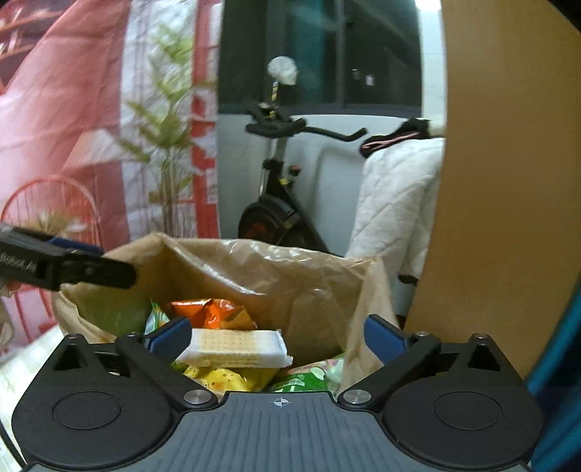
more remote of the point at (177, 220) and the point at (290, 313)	The point at (177, 220)
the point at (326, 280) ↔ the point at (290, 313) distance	6.4 cm
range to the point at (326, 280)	30.6 cm
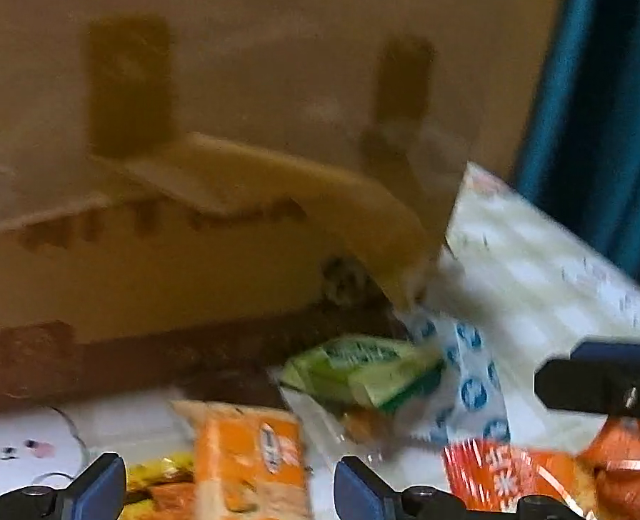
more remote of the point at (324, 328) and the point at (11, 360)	The point at (324, 328)
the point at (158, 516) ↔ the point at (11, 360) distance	9.5 cm
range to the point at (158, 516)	18.3 cm
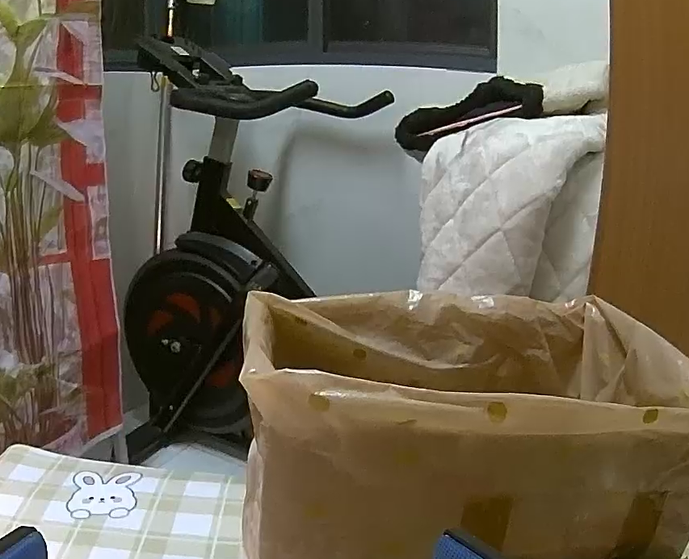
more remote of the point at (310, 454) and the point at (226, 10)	The point at (226, 10)
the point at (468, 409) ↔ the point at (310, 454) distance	8.3 cm
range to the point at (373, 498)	30.8 cm
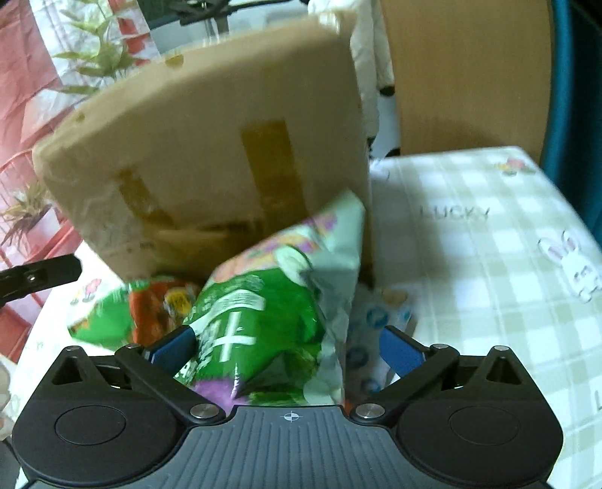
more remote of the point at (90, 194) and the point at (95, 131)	The point at (90, 194)
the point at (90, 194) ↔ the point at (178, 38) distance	159.9 cm
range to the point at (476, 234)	27.9 cm
